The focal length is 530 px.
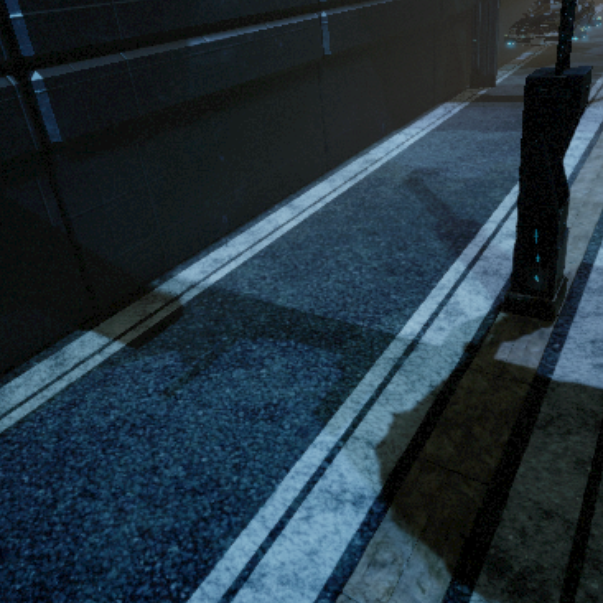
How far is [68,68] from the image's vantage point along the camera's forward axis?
18.3 ft

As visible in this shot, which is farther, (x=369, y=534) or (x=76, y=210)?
(x=76, y=210)

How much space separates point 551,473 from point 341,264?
3.94m

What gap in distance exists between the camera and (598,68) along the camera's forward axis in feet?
55.6

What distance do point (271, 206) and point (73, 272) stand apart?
424 centimetres

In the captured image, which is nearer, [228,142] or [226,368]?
[226,368]

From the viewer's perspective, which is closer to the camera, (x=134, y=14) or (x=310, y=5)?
(x=134, y=14)

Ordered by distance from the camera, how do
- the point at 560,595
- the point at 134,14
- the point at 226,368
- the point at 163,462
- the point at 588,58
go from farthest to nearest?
the point at 588,58 → the point at 134,14 → the point at 226,368 → the point at 163,462 → the point at 560,595

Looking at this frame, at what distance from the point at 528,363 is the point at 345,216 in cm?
442

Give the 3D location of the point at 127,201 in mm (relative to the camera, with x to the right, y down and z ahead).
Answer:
(-2357, -1358, 6875)

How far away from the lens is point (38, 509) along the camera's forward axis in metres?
4.36

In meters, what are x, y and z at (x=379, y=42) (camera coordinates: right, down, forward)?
(1.76, -5.96, 11.71)

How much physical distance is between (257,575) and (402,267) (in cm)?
446

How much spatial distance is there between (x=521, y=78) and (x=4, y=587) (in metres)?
18.8

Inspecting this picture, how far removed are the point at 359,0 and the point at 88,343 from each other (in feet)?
29.3

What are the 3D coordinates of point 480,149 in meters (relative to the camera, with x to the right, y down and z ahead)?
(3.76, -3.28, 11.20)

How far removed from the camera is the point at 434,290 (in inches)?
259

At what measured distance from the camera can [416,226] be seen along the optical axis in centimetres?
823

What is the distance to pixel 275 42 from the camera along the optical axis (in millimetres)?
8380

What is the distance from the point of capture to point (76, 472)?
466cm

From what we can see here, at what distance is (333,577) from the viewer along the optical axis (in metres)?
3.70

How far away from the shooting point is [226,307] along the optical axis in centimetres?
678

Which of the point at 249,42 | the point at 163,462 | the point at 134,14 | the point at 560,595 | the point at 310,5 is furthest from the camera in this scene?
the point at 310,5
